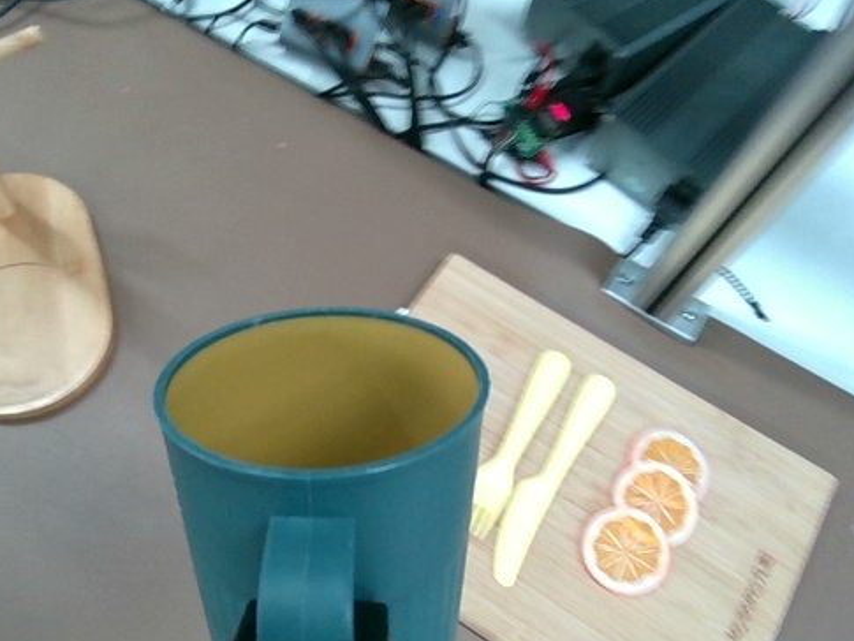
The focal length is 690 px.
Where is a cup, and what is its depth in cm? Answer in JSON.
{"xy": [323, 428], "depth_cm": 19.9}
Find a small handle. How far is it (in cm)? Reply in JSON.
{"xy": [550, 375], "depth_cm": 50.0}
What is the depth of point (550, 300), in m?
0.551
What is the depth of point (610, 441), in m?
0.490
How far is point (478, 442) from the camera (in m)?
0.153
